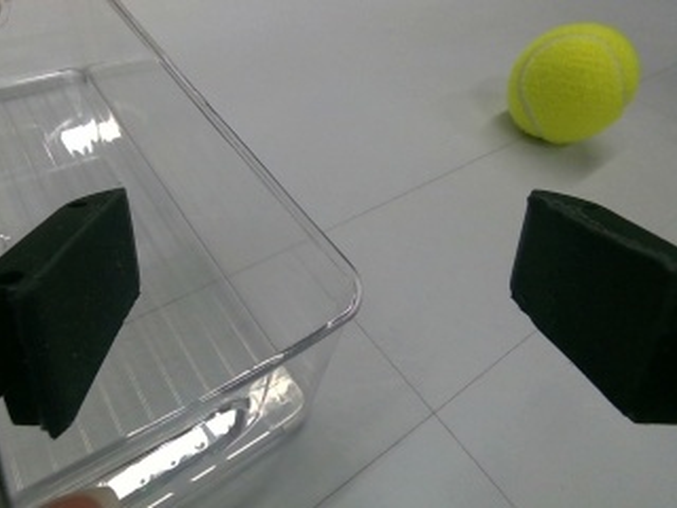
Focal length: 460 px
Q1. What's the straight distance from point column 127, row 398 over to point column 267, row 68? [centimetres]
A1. 23.3cm.

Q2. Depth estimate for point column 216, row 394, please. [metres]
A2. 0.090m.

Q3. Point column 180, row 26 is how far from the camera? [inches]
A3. 12.7in.

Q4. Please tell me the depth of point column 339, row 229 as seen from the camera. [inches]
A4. 8.7in.

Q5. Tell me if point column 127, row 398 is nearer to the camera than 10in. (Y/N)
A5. Y.

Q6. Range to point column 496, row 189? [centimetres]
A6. 26.4cm.

